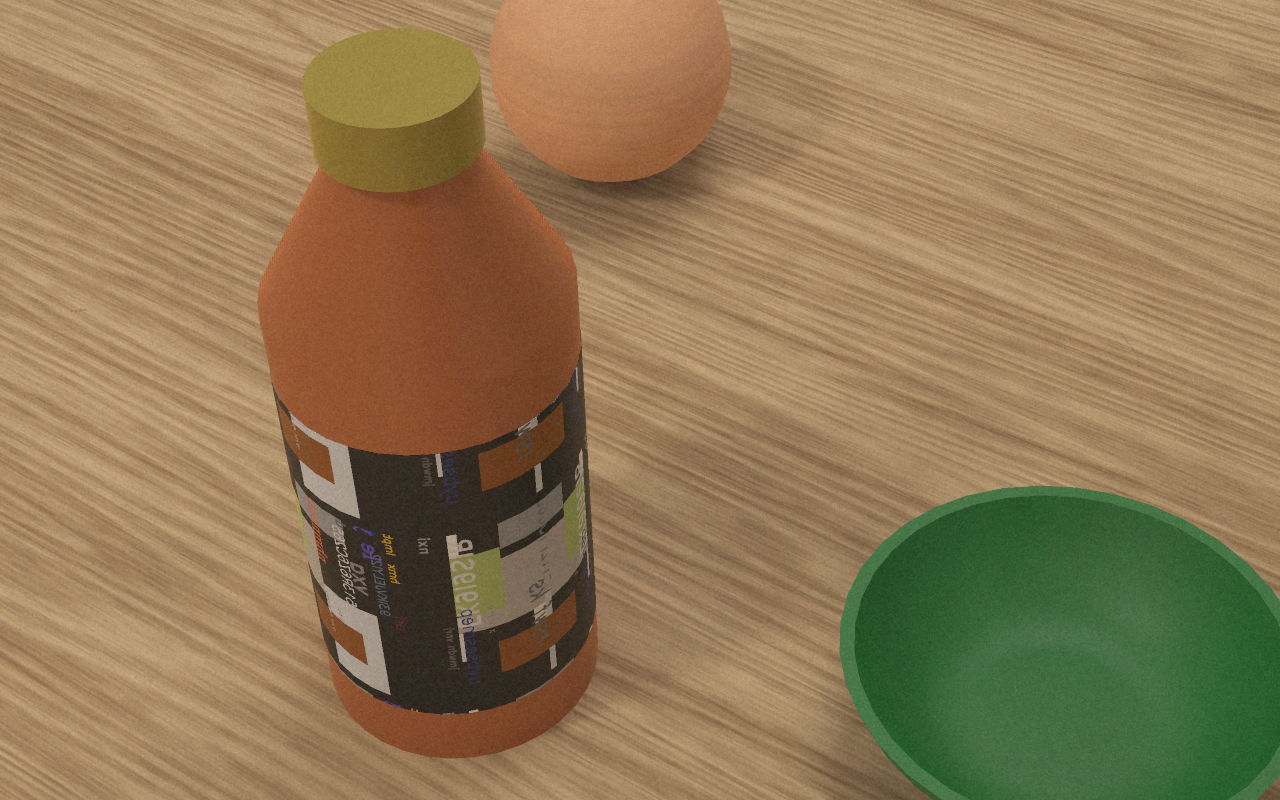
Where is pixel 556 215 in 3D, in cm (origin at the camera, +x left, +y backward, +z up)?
(2.3, -54.8, 5.1)

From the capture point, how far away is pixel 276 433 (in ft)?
1.596

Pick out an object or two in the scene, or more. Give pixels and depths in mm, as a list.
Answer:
- bowl [1065,652]: 425 mm

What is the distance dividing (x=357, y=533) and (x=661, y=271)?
0.179m

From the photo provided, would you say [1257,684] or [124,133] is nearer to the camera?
[1257,684]

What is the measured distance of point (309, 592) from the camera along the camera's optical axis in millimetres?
448

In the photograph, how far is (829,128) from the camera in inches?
22.64

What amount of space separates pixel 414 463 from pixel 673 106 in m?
0.195

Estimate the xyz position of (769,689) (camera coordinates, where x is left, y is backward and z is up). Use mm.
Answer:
(-28, -425, -62)

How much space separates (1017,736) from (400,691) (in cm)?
12.8

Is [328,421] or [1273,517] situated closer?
[328,421]

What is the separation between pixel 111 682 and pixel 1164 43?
36.8 centimetres

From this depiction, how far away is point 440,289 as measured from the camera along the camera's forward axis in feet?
1.111

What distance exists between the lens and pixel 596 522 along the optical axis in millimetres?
462

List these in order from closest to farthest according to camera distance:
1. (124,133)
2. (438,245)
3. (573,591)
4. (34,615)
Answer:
1. (438,245)
2. (573,591)
3. (34,615)
4. (124,133)

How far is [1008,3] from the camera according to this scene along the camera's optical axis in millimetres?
622

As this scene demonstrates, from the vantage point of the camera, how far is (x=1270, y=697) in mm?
396

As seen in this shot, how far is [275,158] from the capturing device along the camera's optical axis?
1.871 ft
